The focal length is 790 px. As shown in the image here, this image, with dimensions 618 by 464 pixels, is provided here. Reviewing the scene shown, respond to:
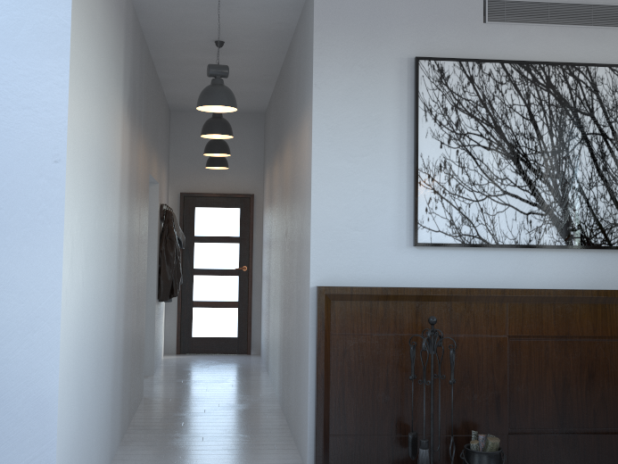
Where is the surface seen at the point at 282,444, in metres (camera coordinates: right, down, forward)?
(-0.20, 1.58, 5.97)

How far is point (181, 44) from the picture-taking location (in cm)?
714

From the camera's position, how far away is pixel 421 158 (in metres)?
5.31

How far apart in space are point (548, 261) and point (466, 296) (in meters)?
0.64

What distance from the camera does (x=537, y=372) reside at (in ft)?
17.8

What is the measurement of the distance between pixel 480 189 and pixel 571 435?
1751mm

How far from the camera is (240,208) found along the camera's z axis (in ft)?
35.6

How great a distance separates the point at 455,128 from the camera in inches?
210

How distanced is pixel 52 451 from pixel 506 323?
3.10 m

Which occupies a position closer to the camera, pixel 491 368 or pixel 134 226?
pixel 491 368

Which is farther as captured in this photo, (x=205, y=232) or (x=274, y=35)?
(x=205, y=232)

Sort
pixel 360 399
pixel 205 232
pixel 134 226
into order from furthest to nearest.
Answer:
pixel 205 232, pixel 134 226, pixel 360 399

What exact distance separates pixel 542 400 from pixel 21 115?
383 centimetres

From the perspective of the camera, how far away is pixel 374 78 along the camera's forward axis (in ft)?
17.4

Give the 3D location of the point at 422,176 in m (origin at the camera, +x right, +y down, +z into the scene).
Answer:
(0.76, -0.37, 5.31)

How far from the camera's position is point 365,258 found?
5.29 meters

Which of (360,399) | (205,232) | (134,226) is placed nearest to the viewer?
(360,399)

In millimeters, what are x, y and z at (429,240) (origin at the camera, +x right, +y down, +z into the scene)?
(803, 55, 5306)

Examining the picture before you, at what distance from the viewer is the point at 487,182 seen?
17.6 feet

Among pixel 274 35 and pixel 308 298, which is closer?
pixel 308 298

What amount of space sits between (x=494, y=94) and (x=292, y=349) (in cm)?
251

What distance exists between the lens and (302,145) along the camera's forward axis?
230 inches

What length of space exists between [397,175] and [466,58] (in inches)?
37.2
